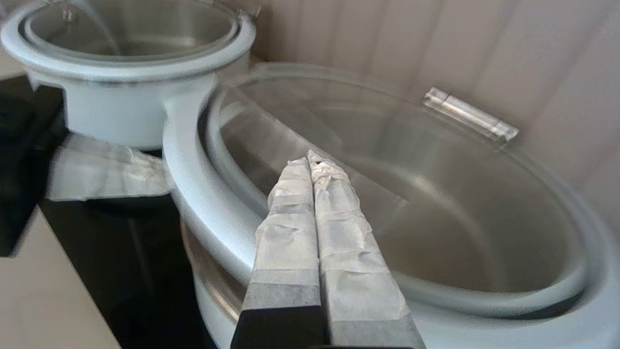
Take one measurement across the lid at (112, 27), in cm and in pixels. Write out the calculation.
Real size ≈ 28.0 cm
Opposite edges: (21, 31), (237, 22)
Apparent size = √((237 - 21)² + (31 - 22)²) = 216 px
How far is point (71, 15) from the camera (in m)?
0.534
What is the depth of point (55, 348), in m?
0.293
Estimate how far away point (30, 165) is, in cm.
19.1
